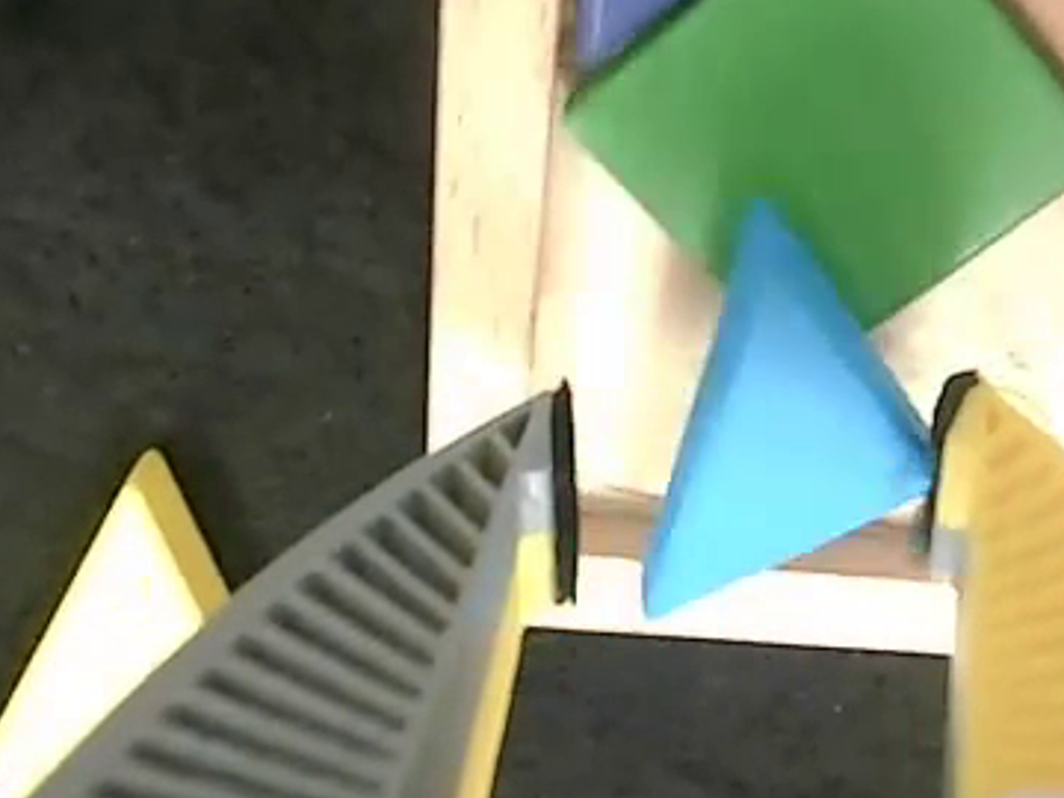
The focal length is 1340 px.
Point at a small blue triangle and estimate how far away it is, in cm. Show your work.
Pixel: (781, 397)
Opposite edges: (691, 406), (930, 474)
Size in pixels = √((930 - 691)² + (474 - 406)²) = 248 px
Physical size ≈ 2.2 cm
Depth = focal length · physical size / size in pixels = 1340 · 2.2 / 248 = 11.9 cm
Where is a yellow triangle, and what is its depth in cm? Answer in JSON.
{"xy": [87, 654], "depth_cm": 15.6}
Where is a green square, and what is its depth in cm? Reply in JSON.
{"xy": [846, 99], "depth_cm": 11.7}
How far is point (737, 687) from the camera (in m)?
0.160
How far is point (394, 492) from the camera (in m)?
0.109
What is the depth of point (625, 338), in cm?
13.7
